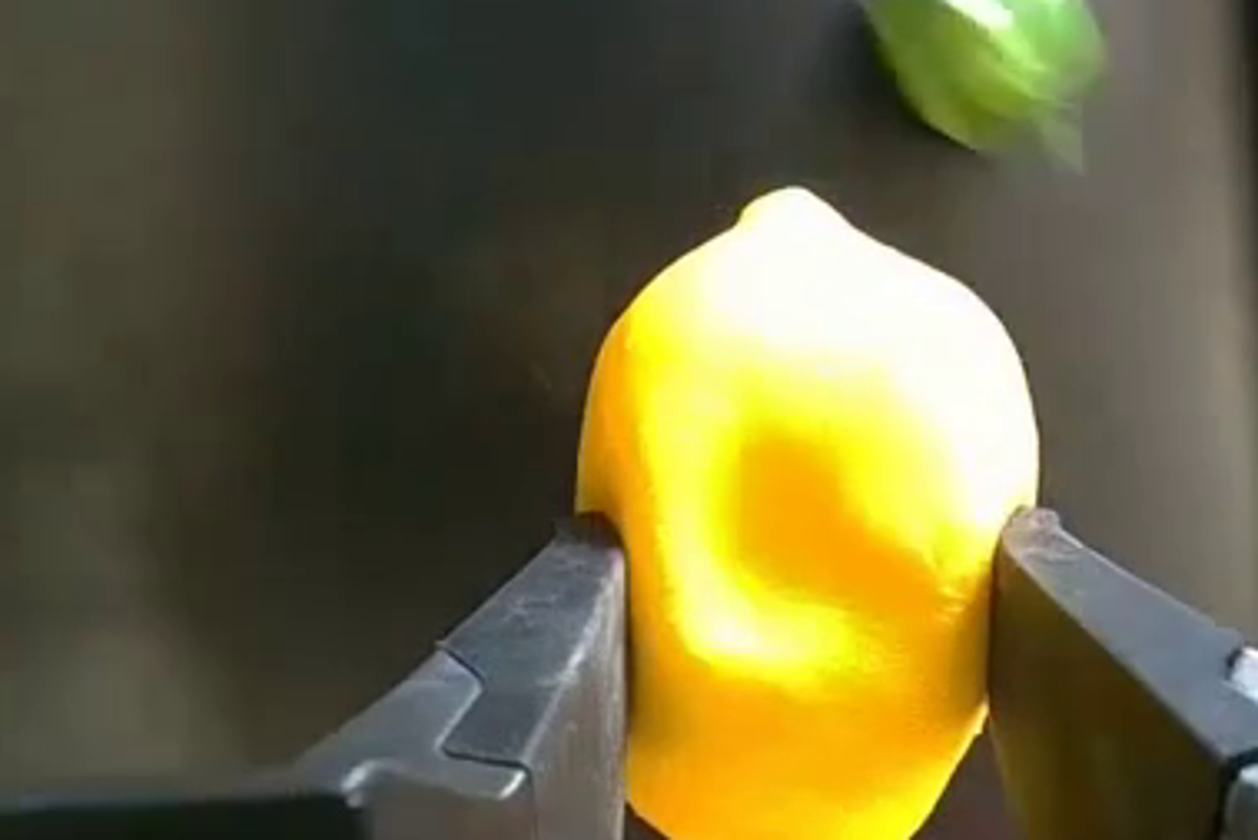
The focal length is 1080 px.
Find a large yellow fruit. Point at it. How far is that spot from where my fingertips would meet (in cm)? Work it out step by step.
Where the fingertips would meet: pixel (835, 563), depth ~ 10.9 cm
Large yellow fruit: pixel (811, 413), depth ~ 9.7 cm
Forward = object depth - fingertip depth = 9.7 - 10.9 = -1.2 cm
Right of the fingertips ~ -0.3 cm
Down from the fingertips ~ -1.6 cm
Total distance = sqrt(forward**2 + right**2 + down**2) = sqrt((-1.2)**2 + (-0.3)**2 + (-1.6)**2) = 2.0 cm
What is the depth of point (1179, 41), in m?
0.224
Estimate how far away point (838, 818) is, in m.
0.098
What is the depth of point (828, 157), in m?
0.195
